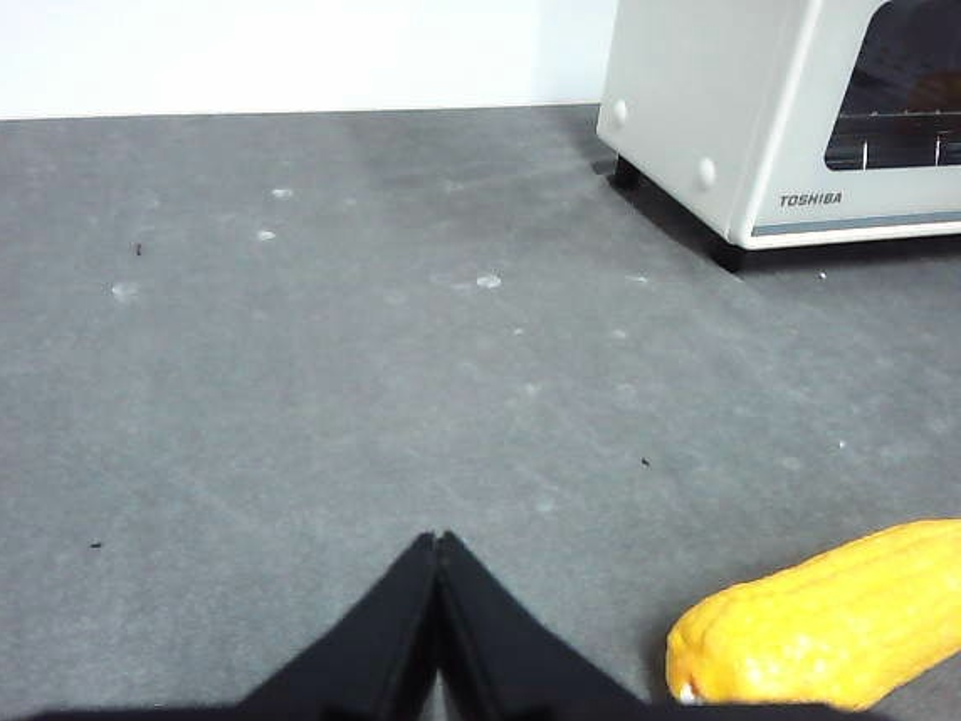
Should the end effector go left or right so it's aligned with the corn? right
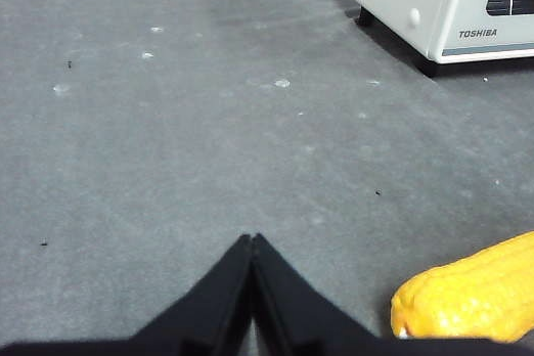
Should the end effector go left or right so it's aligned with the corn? right
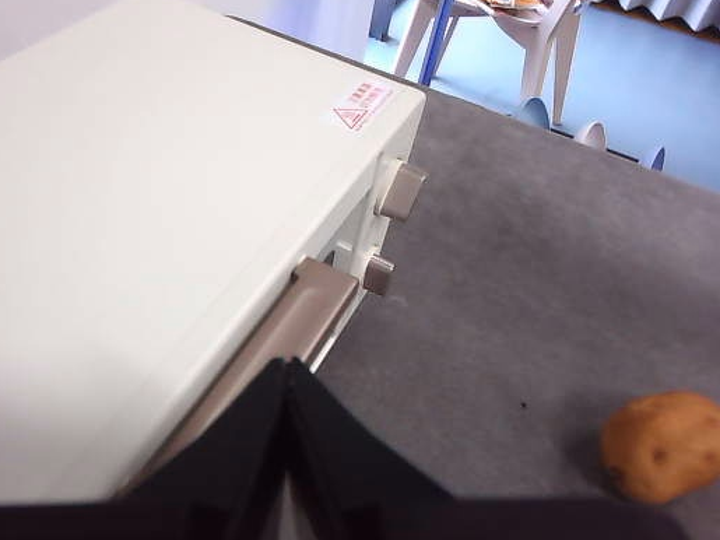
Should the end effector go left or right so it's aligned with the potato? right
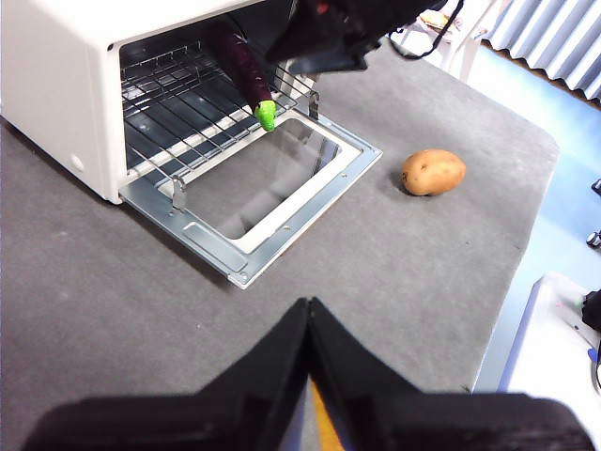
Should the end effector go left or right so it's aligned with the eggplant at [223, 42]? left
